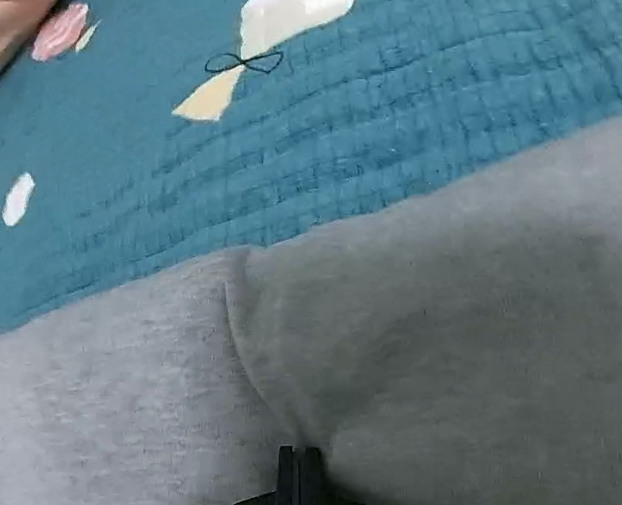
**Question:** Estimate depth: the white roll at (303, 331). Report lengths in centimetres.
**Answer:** can't see any white roll

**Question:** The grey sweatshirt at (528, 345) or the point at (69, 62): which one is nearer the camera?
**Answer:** grey sweatshirt at (528, 345)

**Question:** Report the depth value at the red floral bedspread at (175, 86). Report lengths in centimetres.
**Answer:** red floral bedspread not found

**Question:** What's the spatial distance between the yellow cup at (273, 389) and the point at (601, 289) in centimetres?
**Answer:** not in this picture

